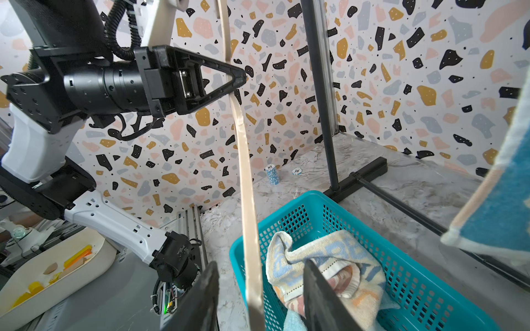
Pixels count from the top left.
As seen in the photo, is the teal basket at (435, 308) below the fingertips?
yes
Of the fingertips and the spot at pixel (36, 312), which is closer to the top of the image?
the fingertips
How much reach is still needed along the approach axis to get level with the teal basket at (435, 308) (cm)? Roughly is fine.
10
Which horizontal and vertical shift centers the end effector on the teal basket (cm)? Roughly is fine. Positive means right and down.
[+25, +21]
